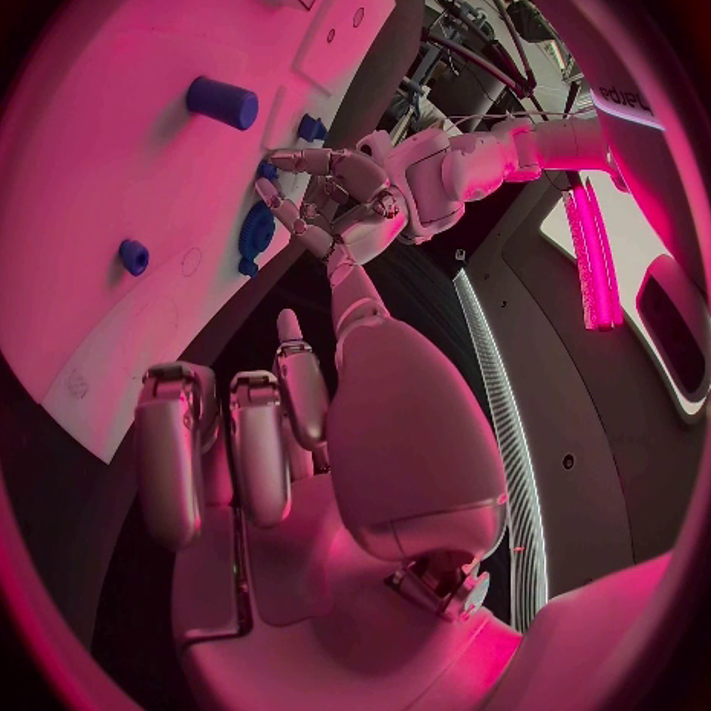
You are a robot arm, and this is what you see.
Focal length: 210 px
The surface at 306,182 lies at roughly 294 mm from the camera.
The surface at 421,275 lies at roughly 1759 mm from the camera.
The surface at 283,249 lies at roughly 386 mm from the camera.
